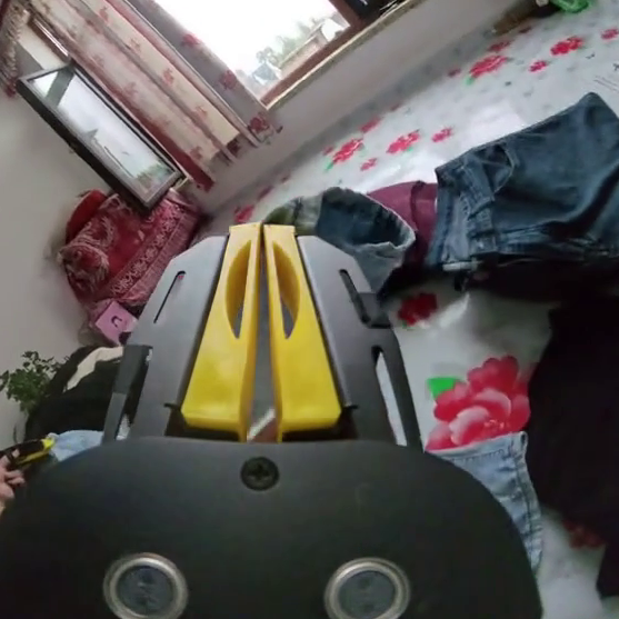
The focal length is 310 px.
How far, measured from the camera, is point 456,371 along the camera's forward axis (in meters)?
0.470

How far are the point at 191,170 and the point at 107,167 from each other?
0.534 m

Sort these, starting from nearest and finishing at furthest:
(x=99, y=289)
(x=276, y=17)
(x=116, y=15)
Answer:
(x=116, y=15) → (x=276, y=17) → (x=99, y=289)

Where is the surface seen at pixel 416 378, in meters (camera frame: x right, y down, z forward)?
(0.174, 0.116, 0.509)

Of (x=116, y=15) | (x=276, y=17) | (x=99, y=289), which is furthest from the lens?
(x=99, y=289)

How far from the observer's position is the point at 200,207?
195.6cm

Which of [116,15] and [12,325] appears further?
[12,325]

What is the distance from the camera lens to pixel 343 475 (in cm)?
5.4

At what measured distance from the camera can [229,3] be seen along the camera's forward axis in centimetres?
110.6

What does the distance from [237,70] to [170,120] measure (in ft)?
1.628

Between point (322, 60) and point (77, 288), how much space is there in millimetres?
1979

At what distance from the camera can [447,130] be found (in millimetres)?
868

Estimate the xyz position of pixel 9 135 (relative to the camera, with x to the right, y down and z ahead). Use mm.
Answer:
(-2080, -1113, 1257)

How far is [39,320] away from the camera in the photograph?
1.460 metres

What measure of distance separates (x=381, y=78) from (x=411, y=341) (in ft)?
4.497

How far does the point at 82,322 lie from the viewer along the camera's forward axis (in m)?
1.669

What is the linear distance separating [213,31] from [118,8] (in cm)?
56.8

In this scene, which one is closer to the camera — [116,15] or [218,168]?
[116,15]

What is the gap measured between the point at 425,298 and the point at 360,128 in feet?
3.653

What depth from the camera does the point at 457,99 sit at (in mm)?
922

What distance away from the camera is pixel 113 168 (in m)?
1.503

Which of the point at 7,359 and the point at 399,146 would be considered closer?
the point at 399,146

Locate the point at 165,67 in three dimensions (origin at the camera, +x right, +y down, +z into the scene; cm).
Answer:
(-72.0, -124.5, 117.1)
